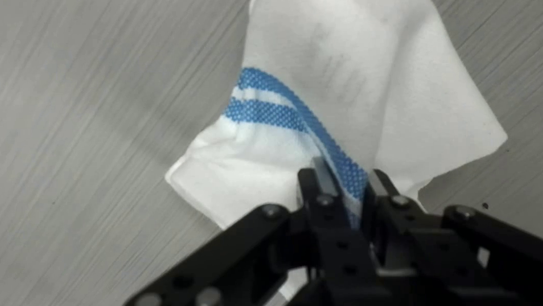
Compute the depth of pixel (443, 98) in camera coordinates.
The camera is 172 mm from pixel (443, 98).

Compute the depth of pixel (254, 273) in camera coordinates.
The camera is 111 mm from pixel (254, 273).

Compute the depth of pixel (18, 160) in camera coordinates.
The camera is 221 mm from pixel (18, 160).

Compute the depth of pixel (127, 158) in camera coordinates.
The camera is 221 mm from pixel (127, 158).

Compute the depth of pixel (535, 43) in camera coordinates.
The camera is 189 mm from pixel (535, 43).

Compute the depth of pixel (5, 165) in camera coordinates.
The camera is 223 mm from pixel (5, 165).

